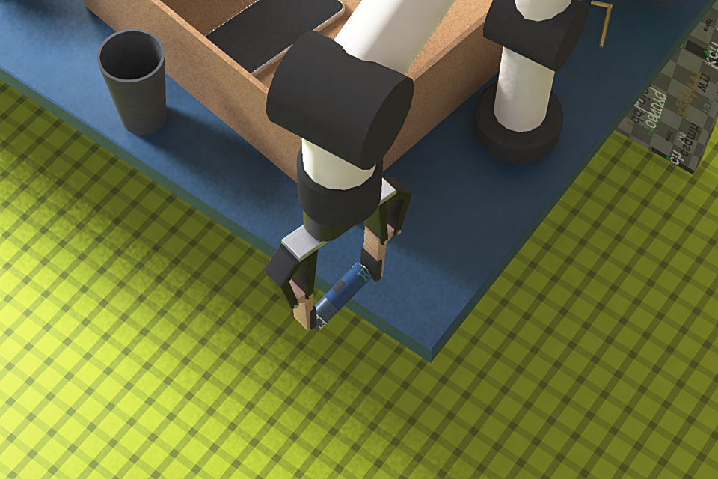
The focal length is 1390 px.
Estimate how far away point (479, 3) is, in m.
1.590
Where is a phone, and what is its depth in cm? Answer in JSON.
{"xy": [271, 29], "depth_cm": 155.7}
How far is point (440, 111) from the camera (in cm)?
148.9
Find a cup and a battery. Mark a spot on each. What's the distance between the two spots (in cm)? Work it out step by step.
Cup: pixel (135, 63), depth ≈ 147.0 cm
Battery: pixel (341, 293), depth ≈ 118.8 cm
Gap in the image plane ≈ 32.1 cm
Depth gap = 147.0 - 118.8 = 28.2 cm
Straight-line distance = √(gap in the image plane² + depth gap²) = √(32.1² + 28.2²) = 42.7 cm
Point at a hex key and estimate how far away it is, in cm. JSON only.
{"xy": [606, 19], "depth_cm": 157.7}
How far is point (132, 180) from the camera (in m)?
2.183
